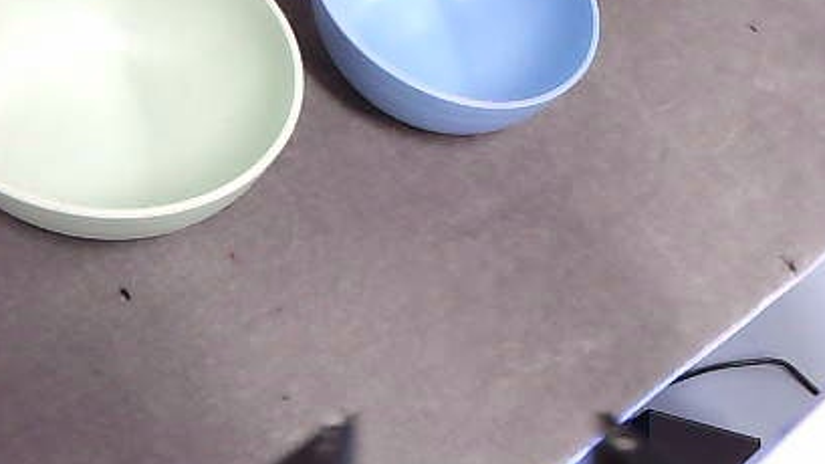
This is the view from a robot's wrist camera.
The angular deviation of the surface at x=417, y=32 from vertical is 85°.
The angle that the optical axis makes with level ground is 56°.
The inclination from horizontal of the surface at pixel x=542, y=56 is 61°.
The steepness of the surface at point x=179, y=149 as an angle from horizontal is 25°.
